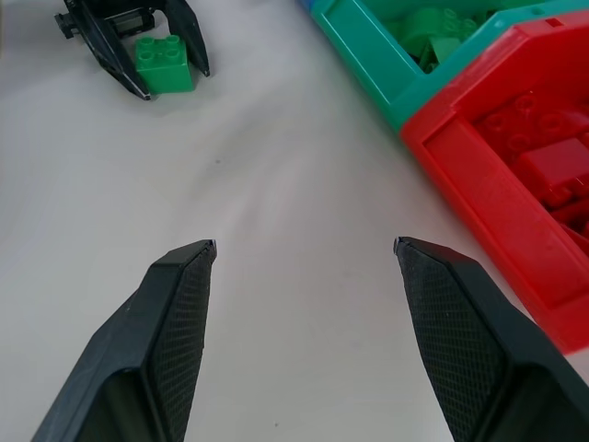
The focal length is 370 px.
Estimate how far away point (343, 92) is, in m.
0.245
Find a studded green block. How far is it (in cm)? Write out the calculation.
Pixel: (160, 59)
Endpoints: (162, 39), (166, 92)
Size in the image = √((166 − 162)² + (92 − 39)²) = 53 px
True size ≈ 3.5 cm
Distance = focal length × true size ÷ size in the image = 370 × 3.5 ÷ 53 = 24.4 cm
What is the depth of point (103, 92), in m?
0.244
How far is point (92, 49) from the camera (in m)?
0.228
